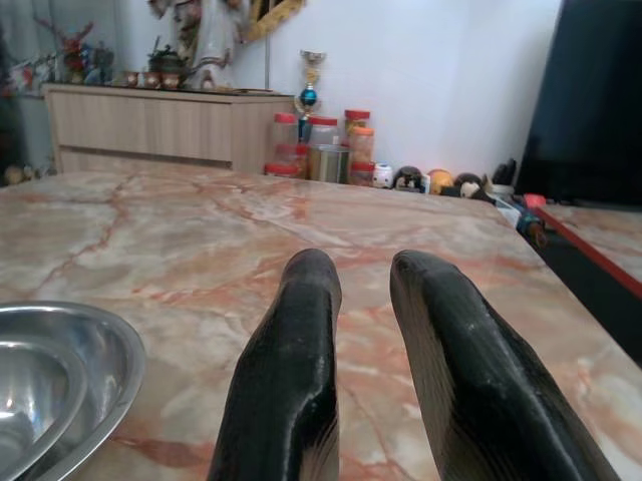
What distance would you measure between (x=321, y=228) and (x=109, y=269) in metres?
0.288

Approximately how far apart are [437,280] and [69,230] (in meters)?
0.558

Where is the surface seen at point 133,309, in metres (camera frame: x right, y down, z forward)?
(-0.165, 0.063, 0.357)

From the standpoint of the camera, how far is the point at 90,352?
0.797 feet

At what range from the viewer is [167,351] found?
30.6 centimetres

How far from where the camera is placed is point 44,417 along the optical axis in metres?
0.225

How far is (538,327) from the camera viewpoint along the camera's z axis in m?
0.389

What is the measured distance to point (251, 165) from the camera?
1.193 m

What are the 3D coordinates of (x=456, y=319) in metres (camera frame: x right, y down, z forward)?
(0.023, 0.014, 0.067)

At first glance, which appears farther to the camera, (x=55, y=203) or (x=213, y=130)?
(x=213, y=130)

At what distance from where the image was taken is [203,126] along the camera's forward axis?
1034mm

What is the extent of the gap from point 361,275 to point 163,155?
82.4cm

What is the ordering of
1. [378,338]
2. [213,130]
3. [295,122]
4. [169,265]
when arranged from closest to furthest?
1. [378,338]
2. [169,265]
3. [213,130]
4. [295,122]

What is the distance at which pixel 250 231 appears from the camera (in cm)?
56.5

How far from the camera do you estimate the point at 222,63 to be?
1.431 meters

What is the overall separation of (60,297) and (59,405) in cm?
16.7

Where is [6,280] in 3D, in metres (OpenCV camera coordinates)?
(-0.301, 0.040, 0.386)

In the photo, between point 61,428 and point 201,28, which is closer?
point 61,428

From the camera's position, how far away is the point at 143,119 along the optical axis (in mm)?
1053

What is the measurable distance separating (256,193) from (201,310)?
42.7 cm

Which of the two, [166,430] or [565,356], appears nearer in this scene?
[166,430]

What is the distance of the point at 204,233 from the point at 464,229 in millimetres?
414

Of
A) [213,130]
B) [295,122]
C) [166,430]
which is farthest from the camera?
[295,122]
